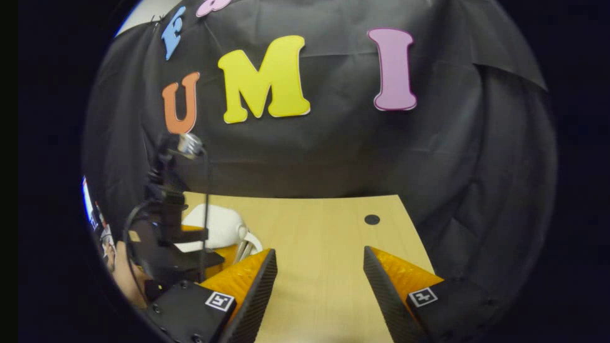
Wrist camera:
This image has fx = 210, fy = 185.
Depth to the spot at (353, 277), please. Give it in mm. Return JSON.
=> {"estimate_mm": 456}
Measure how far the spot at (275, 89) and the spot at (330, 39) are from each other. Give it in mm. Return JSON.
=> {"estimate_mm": 268}
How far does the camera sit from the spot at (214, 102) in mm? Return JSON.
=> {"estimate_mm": 721}
